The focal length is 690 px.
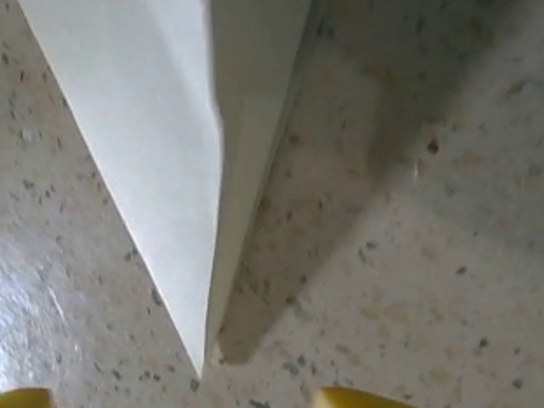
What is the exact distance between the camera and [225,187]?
141mm

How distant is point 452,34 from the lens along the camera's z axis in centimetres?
11.1

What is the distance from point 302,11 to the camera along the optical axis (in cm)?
12.1

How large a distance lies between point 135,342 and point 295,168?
0.222 feet

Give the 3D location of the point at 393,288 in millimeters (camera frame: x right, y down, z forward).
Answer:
(22, 15, 131)

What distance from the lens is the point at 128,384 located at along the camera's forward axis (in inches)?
6.93

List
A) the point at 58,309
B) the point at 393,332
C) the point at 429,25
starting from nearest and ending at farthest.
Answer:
the point at 429,25
the point at 393,332
the point at 58,309

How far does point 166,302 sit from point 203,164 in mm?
38

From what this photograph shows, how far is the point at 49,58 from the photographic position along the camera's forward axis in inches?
6.04

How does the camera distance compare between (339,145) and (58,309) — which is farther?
(58,309)

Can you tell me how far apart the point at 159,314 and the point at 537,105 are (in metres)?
0.095

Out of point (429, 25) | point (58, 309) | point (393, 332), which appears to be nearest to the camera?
point (429, 25)

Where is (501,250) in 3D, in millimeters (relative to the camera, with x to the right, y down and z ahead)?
(37, 7, 119)

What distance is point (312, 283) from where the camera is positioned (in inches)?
5.46

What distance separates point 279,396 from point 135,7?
0.089 meters

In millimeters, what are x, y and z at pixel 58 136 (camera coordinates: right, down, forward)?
(-52, -16, 161)

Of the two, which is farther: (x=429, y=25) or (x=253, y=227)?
(x=253, y=227)

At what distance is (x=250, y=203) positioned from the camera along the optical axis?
0.458 ft

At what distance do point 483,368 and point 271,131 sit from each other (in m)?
0.057

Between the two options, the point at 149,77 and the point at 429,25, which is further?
the point at 149,77

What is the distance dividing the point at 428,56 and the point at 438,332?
0.162 ft

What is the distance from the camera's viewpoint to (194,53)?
133 mm

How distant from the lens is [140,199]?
15.4 cm
